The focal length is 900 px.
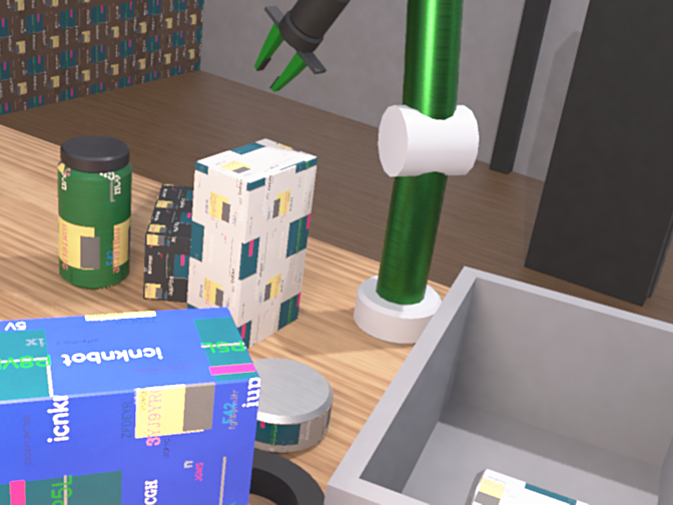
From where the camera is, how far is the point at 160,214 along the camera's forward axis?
0.87 meters

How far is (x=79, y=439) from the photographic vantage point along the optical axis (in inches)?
14.46

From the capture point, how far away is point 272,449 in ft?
2.20

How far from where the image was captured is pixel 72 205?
0.81 meters

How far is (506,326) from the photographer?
0.72 metres

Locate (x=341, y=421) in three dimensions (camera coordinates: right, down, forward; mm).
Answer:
(4, 136, 724)

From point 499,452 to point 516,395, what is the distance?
0.183 feet

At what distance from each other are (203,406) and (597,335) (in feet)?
1.34

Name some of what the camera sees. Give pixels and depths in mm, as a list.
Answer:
- can [290,406]: 675 mm
- jar [94,211]: 816 mm
- box [251,234]: 741 mm

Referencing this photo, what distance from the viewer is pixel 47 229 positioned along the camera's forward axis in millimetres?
959

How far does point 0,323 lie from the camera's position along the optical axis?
0.40 metres

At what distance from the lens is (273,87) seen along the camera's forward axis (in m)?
1.22

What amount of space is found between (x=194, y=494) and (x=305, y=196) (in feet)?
1.39

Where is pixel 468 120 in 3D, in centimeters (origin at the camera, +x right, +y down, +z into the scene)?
(11.3, -11.3, 77.4)

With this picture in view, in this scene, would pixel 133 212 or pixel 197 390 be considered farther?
pixel 133 212

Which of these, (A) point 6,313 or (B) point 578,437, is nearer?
(B) point 578,437

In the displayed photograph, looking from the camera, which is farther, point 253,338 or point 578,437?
point 253,338

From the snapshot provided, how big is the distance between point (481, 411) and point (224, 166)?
0.969 ft
